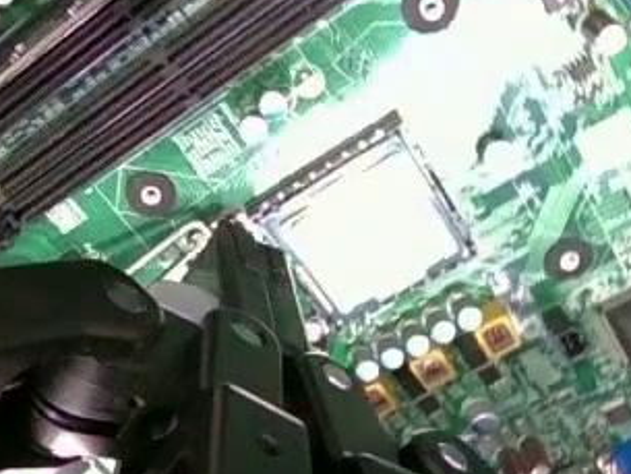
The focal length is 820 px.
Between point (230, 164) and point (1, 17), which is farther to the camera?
point (230, 164)

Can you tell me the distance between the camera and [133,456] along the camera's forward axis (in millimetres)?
103

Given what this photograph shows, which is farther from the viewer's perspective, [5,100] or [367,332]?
[367,332]

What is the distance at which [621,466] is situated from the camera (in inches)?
9.88

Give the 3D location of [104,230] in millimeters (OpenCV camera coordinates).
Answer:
(-53, -2, 202)

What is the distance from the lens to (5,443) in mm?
102

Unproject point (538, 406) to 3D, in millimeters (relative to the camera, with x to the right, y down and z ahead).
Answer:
(63, 49, 242)

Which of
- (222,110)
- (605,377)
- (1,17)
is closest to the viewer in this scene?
(1,17)

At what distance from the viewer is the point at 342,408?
12.2 centimetres

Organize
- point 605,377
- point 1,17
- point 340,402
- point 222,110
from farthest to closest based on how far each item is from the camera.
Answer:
1. point 605,377
2. point 222,110
3. point 1,17
4. point 340,402

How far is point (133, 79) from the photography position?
18.0 centimetres

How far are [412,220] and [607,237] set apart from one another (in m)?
0.051

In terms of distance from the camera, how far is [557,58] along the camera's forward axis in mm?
195

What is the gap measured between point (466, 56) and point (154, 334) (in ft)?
0.364

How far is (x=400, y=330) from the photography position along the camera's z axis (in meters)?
0.222

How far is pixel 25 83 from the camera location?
17.6 cm

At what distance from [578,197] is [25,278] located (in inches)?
5.85

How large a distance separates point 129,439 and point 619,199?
0.488 ft

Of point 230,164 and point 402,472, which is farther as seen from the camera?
point 230,164

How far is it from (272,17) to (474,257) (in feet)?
0.263

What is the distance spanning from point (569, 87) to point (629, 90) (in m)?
0.013

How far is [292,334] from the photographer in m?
0.141

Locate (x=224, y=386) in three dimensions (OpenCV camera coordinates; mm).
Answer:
(-11, 18, 98)
